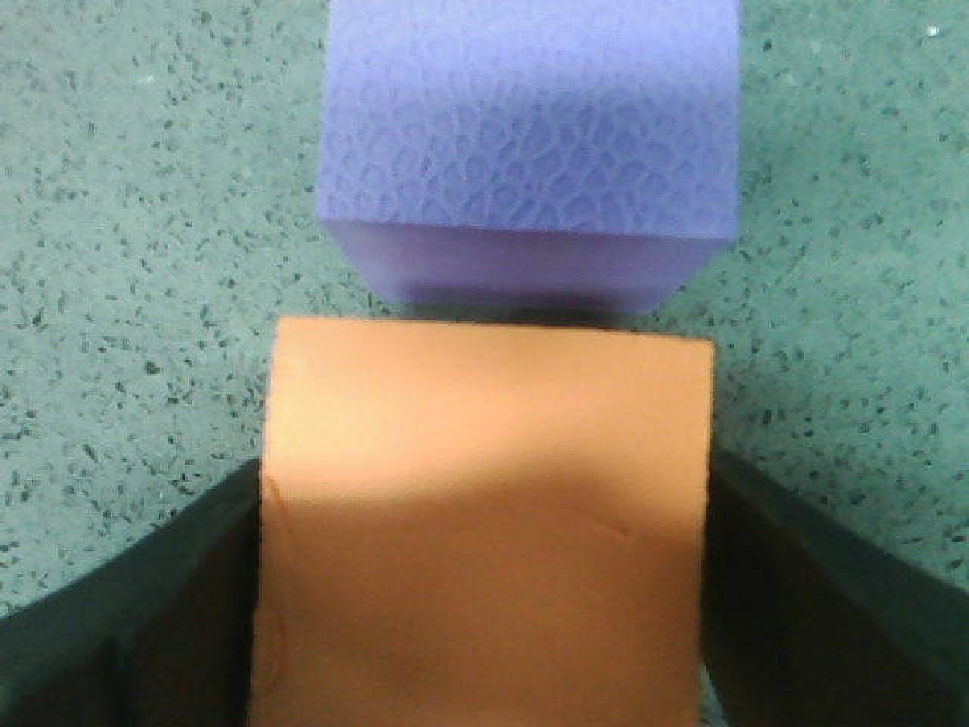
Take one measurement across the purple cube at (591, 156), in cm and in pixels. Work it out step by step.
Physical size ≈ 6.0 cm
Opposite edges: (320, 156), (738, 156)
Apparent size = 738 − 320 = 418 px
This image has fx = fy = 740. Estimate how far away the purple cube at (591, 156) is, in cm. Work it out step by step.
Distance = focal length × physical size / apparent size = 740 × 6.0 / 418 = 10.6 cm
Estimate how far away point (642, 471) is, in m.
0.10
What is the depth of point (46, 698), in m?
0.06
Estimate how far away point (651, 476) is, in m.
0.10
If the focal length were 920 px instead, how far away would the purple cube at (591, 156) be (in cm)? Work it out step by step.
Distance = focal length × physical size / apparent size = 920 × 6.0 / 418 = 13.2 cm
